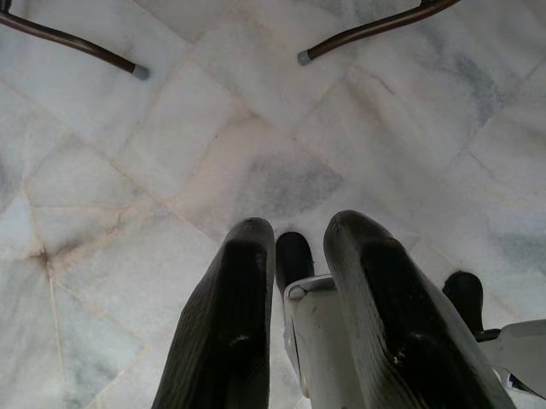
<question>distance from camera to the surface at (520, 251)? I need it in centimetres. Tell me briefly.</question>
<answer>The camera depth at the surface at (520, 251) is 64.7 centimeters.</answer>
<question>Along the viewing direction, how far away is the tiled floor at (255, 153)? I need it in centimetres. Answer in a sentence.</question>
<answer>The distance between the lens and the tiled floor at (255, 153) is 66.0 centimeters.</answer>
<question>Can you tell how far the surface at (521, 123) is from the camera? I need it in centimetres. Answer in a sentence.</question>
<answer>From the look of it, the surface at (521, 123) is 66.6 centimeters from the camera.</answer>
<question>Let me know the depth of the surface at (413, 89). I need it in centimetres. Answer in a sentence.</question>
<answer>The surface at (413, 89) has a depth from the camera of 67.2 centimeters.</answer>
<question>What's the z-distance of the surface at (223, 23) from the camera? I need it in centimetres. Answer in a sentence.</question>
<answer>Relative to the camera, the surface at (223, 23) sits at a depth of 68.3 centimeters.</answer>
<question>What is the distance between the camera and the surface at (323, 53)? I need it in centimetres. Answer in a sentence.</question>
<answer>The distance from the camera to the surface at (323, 53) is 63.2 centimeters.</answer>
<question>What is the true 3D distance from the surface at (372, 68) to the tiled floor at (255, 153)? I need it in centimetres. Answer in a sentence.</question>
<answer>The 3D distance between the surface at (372, 68) and the tiled floor at (255, 153) comes to 28.3 centimeters.</answer>
<question>Measure the surface at (521, 123) to the surface at (520, 251), straight line. I need it in centimetres. Answer in a sentence.</question>
<answer>As the crow flies, the surface at (521, 123) to the surface at (520, 251) is 24.7 centimeters.</answer>
